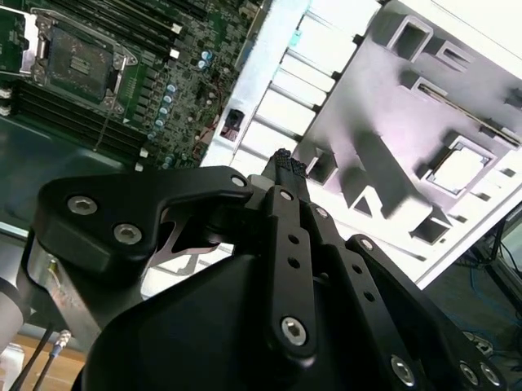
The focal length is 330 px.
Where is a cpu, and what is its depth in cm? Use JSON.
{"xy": [460, 167], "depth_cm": 36.6}
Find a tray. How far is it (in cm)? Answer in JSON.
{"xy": [384, 122], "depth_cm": 35.9}
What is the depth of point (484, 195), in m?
0.411
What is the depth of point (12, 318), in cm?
38.8
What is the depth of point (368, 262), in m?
0.111
